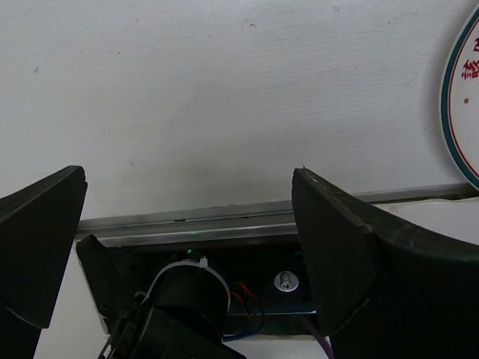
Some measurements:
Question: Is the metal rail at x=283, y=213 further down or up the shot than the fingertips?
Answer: Down.

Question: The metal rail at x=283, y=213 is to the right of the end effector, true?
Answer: Yes.

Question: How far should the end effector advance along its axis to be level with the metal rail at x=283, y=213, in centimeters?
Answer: 5 cm.

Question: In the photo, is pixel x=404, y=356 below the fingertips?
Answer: Yes.

